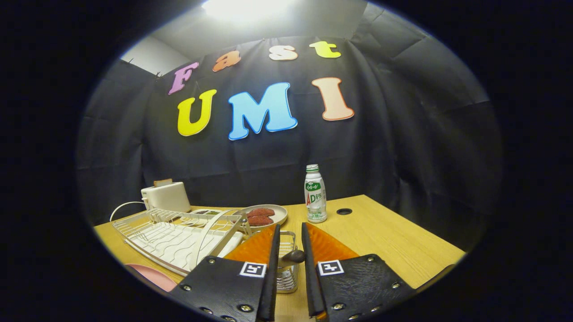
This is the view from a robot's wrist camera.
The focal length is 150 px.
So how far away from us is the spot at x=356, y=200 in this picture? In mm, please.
Close to 518 mm.

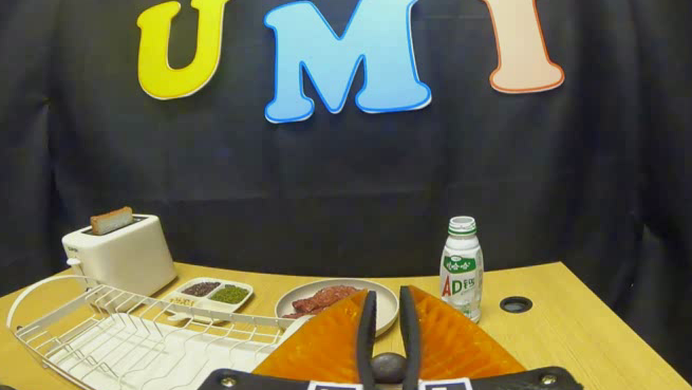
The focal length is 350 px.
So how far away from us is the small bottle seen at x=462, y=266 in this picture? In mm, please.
Close to 411 mm.

